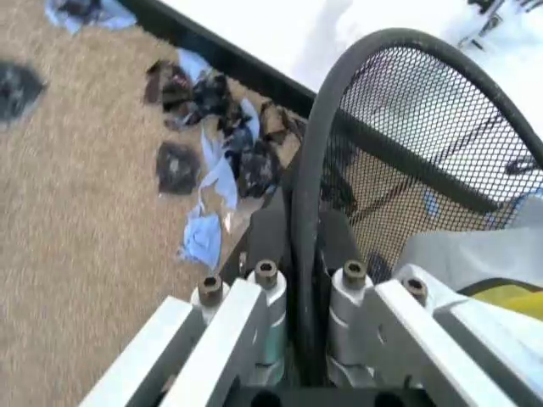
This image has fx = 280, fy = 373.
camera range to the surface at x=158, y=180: 38 cm
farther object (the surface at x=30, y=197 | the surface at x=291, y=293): The surface at x=30, y=197
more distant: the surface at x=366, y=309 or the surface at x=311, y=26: The surface at x=311, y=26
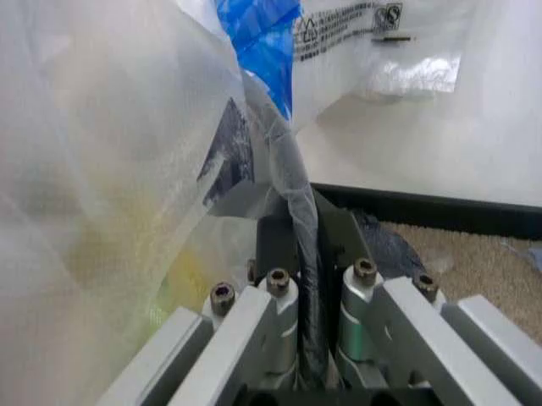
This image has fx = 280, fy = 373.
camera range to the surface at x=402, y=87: 35 cm
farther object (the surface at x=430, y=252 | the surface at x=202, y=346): The surface at x=430, y=252
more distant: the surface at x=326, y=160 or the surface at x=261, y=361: The surface at x=326, y=160
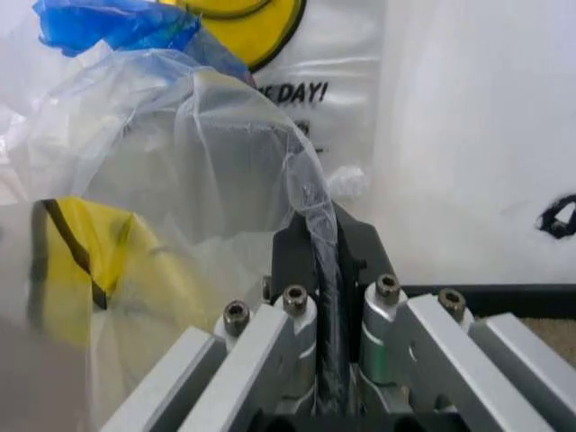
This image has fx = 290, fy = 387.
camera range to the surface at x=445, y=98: 34 cm
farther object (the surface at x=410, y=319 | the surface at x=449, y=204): The surface at x=449, y=204
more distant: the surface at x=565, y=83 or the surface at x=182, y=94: The surface at x=565, y=83
